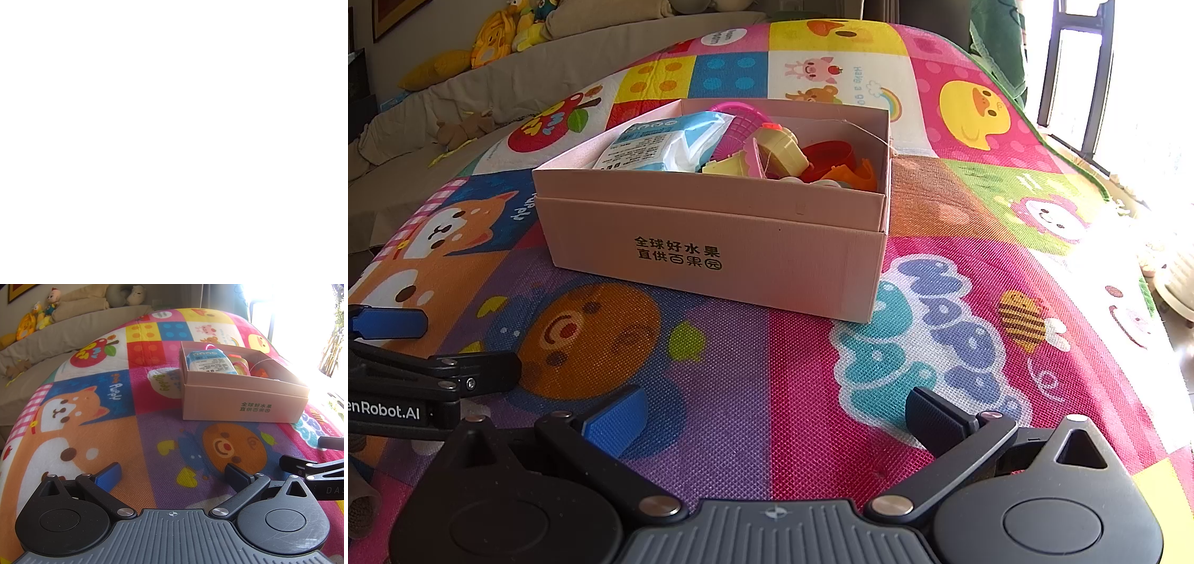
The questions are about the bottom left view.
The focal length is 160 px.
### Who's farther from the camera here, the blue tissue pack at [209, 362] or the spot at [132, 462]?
the blue tissue pack at [209, 362]

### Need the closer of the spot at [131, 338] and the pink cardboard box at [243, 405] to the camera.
the pink cardboard box at [243, 405]

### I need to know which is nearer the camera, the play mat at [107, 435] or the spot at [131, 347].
the play mat at [107, 435]

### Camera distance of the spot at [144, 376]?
330 millimetres

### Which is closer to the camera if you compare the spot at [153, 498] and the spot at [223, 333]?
the spot at [153, 498]

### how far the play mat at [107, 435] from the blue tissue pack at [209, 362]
176 millimetres

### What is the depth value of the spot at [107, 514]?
58 millimetres

